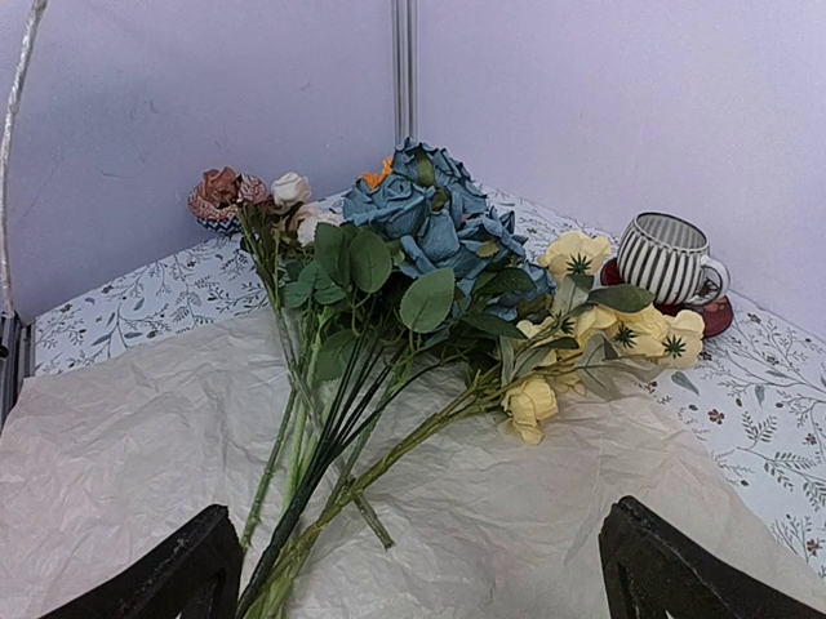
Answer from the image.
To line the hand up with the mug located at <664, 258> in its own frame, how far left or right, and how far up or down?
Right 240 mm; down 30 mm.
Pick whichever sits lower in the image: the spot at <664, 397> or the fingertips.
The fingertips.
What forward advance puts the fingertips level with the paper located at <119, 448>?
About 145 mm.
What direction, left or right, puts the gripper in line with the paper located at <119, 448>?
Left.
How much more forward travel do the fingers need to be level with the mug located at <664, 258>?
About 299 mm.
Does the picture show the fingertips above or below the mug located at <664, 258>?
Below.
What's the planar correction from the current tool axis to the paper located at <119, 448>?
Left 233 mm; down 130 mm.
